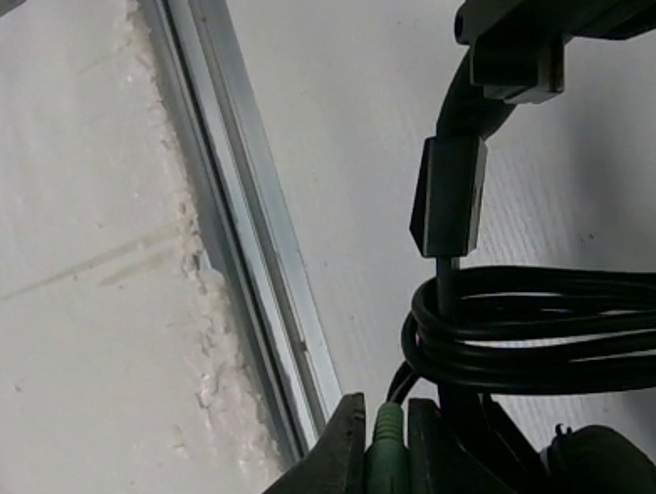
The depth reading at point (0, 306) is 36.6 cm.
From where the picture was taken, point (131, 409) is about 33.0 cm away.
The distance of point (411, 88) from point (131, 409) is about 20.5 cm.
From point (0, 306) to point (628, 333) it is 33.5 cm.
